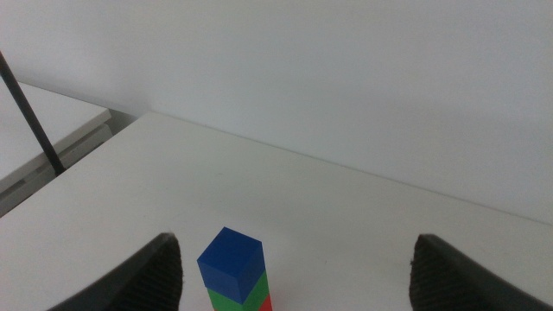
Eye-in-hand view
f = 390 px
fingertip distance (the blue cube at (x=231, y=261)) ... 11 inches
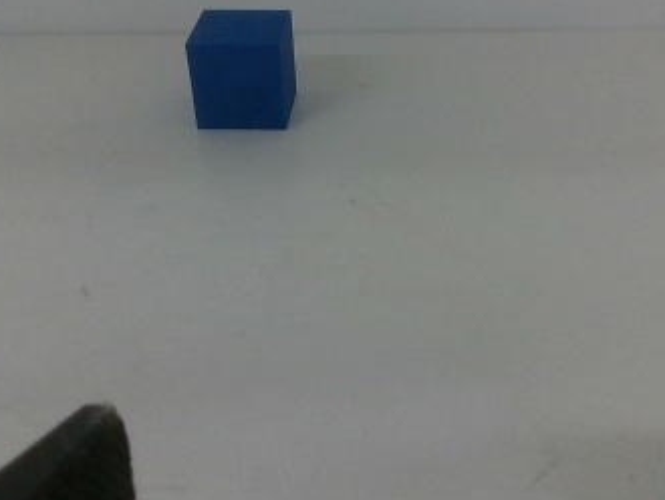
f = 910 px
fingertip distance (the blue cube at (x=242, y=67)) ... 16 inches
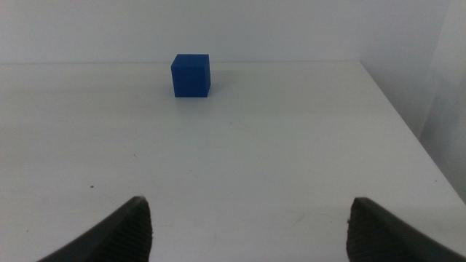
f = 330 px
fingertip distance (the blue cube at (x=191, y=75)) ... 16 inches
